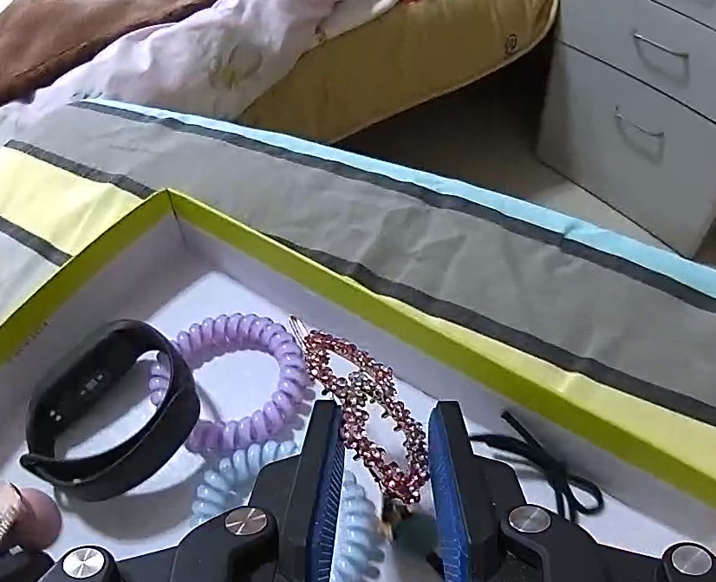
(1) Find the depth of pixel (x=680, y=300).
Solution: 186 millimetres
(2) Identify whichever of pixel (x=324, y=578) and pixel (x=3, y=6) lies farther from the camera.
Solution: pixel (x=3, y=6)
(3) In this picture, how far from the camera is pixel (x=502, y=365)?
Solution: 141 millimetres
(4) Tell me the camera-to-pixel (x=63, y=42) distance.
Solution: 485 millimetres
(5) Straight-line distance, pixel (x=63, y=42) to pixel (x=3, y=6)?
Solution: 310 millimetres
